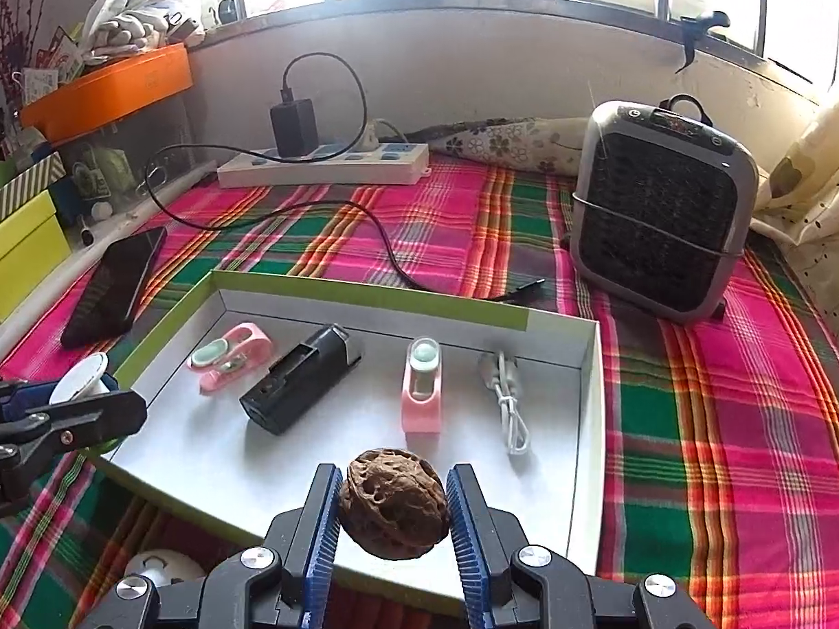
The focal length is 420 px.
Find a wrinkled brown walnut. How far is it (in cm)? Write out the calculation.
Location: (394, 512)
Endpoints: (339, 504), (446, 504)
Size in pixels = 446 - 339 = 107 px
Physical size ≈ 2.8 cm
Distance = focal length × physical size / size in pixels = 420 × 2.8 / 107 = 11.0 cm
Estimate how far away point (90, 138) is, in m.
0.410
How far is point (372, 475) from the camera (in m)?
0.106
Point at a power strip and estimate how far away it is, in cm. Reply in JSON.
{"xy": [394, 162], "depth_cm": 40.0}
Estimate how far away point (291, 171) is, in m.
0.435
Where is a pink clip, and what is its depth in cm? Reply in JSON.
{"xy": [242, 348], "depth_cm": 22.5}
